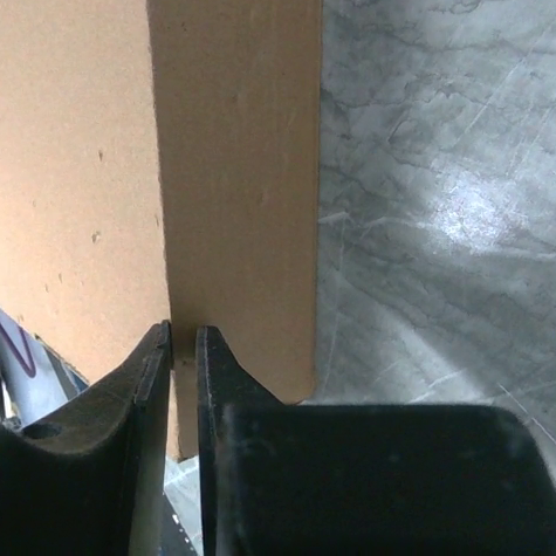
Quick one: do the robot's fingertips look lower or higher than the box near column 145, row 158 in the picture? lower
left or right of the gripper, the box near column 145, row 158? left
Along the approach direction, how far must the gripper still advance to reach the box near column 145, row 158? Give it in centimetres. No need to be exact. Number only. 3
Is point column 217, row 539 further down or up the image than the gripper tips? down
